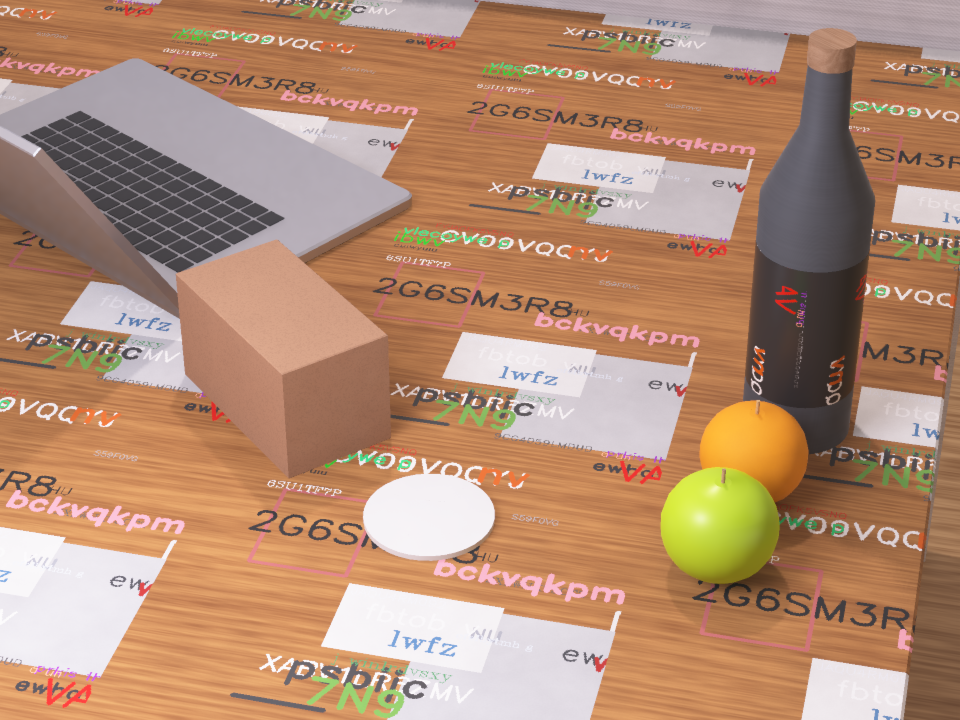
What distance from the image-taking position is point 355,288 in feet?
5.65

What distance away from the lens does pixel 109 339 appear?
65.59 inches

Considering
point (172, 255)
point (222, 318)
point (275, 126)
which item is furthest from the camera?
point (275, 126)

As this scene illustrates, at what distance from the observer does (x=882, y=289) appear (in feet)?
5.65

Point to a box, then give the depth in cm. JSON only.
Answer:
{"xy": [285, 357], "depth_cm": 149.1}

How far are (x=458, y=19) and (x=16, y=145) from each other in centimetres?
69.1

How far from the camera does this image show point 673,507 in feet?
4.63

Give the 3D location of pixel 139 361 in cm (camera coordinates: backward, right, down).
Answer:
(-164.2, -25.1, 0.1)

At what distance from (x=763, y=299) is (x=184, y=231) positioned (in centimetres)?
50.9

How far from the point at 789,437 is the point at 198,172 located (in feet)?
2.02

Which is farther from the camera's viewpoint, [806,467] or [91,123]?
[91,123]

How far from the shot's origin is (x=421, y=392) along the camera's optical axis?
160.9 cm

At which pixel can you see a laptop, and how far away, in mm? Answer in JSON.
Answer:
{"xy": [174, 180], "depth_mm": 1835}

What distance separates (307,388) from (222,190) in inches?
14.78

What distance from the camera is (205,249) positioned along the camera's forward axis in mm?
1748

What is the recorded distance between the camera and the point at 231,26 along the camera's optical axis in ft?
6.88

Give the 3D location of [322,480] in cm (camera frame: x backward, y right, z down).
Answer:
(-152.4, -10.8, 8.3)

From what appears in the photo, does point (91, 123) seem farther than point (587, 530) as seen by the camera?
Yes

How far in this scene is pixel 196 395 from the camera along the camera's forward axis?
5.271 feet
